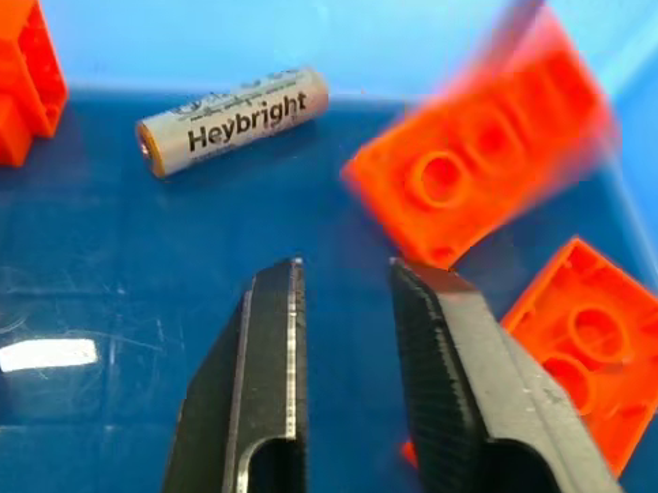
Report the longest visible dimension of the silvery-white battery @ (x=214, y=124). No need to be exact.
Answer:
About 5 centimeters
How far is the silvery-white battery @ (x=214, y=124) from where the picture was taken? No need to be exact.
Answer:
About 14 centimeters
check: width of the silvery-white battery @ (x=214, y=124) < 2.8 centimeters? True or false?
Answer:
True
